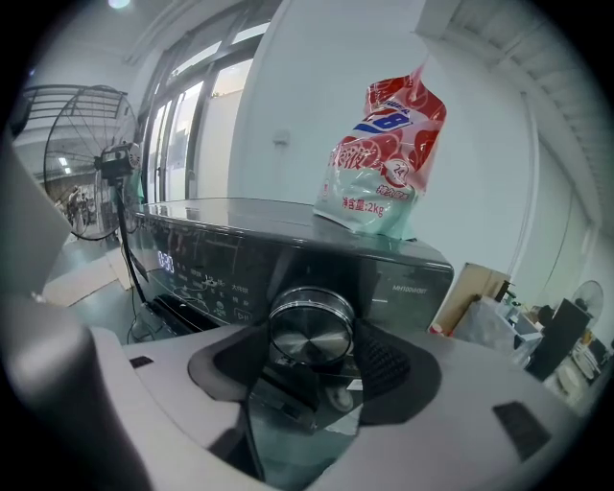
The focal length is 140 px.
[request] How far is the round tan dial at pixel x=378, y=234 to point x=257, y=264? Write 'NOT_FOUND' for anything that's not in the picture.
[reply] NOT_FOUND
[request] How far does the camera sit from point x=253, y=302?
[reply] The depth is 11.0 cm.
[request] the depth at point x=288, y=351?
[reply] It's about 9.4 cm away.
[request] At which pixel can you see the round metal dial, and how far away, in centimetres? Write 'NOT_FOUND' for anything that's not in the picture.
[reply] x=309, y=329, 8.8 cm
